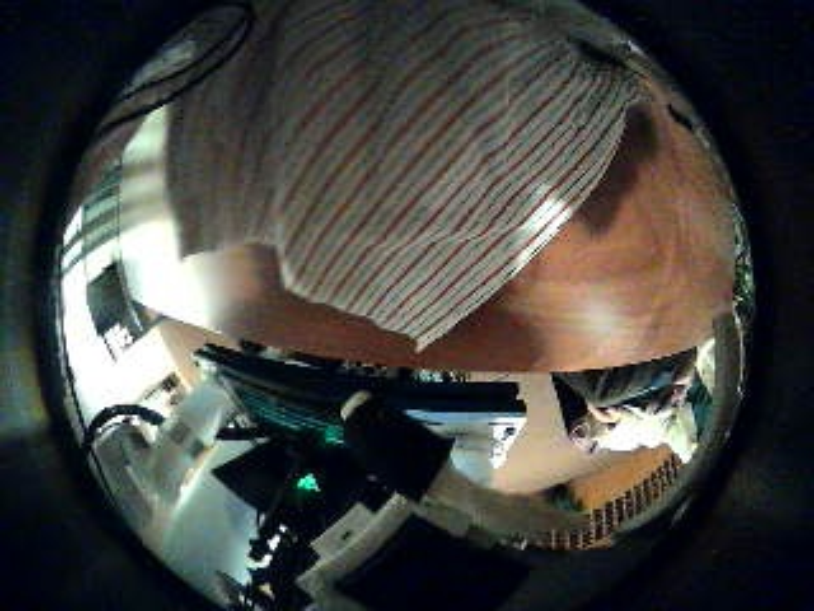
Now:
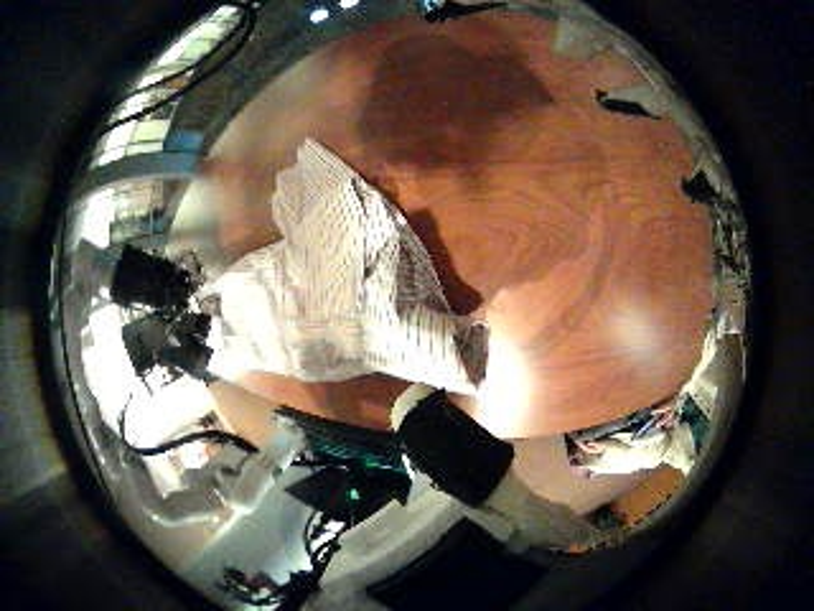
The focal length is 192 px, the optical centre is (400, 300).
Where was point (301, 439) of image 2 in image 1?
[230, 396]
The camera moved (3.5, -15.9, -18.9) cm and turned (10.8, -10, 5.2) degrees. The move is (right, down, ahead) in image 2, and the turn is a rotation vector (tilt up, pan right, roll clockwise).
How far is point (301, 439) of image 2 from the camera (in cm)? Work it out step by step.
In image 1: (230, 396)
Lens distortion: too large to triangulate
Estimated depth ≈ 46.6 cm
